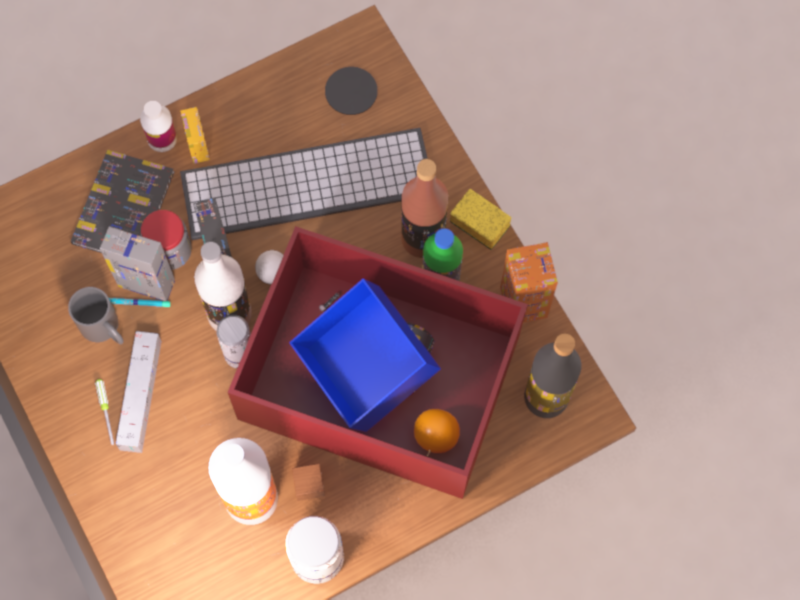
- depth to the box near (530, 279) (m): 2.52
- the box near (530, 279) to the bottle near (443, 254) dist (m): 0.15
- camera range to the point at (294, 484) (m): 2.55
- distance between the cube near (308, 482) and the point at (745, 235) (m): 1.45
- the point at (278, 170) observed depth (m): 2.76
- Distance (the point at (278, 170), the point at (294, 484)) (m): 0.57
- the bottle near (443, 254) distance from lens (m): 2.56
